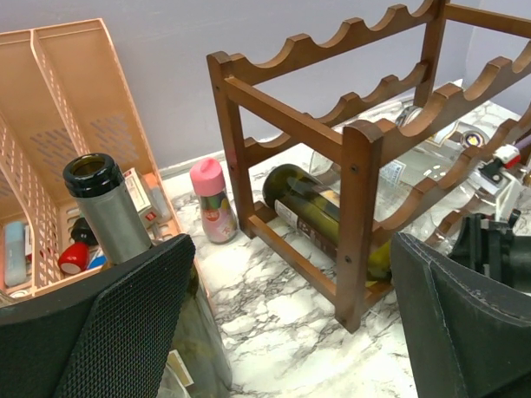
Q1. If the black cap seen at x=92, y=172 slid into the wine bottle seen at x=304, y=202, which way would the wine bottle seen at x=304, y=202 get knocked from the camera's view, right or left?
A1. right

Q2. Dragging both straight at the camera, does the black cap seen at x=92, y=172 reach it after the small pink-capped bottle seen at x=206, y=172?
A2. no

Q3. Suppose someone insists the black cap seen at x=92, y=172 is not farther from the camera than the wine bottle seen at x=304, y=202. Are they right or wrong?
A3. right

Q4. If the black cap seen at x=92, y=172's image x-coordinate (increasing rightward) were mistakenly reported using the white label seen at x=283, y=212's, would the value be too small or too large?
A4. too large

